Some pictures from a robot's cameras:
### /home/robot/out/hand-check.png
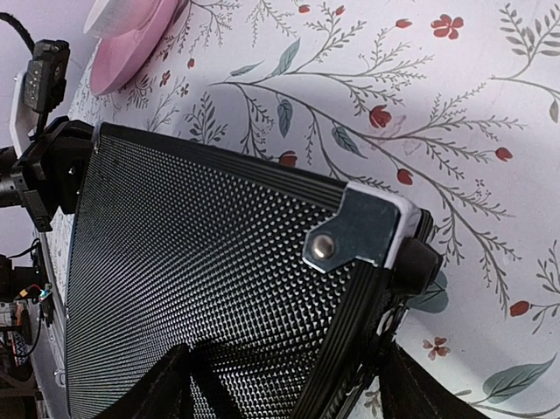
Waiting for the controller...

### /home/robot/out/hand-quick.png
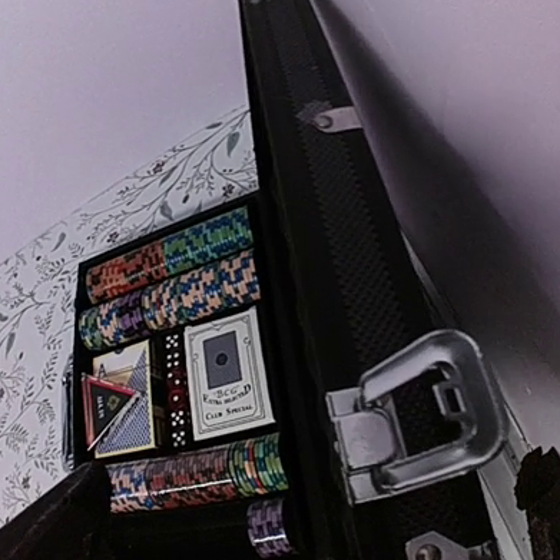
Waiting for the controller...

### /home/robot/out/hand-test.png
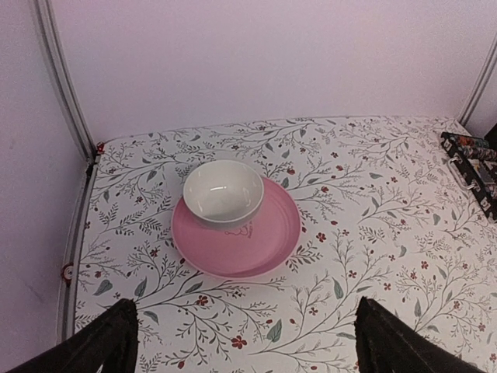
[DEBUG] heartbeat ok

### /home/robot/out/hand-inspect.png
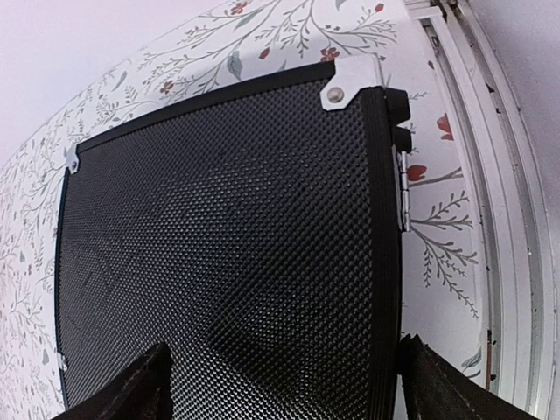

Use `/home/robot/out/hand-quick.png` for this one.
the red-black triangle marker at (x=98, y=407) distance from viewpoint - 36 centimeters
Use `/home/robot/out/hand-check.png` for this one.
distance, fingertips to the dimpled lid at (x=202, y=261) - 4 centimeters
